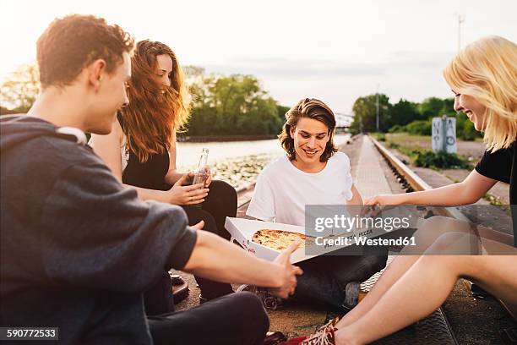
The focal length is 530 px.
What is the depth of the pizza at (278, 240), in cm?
300.4
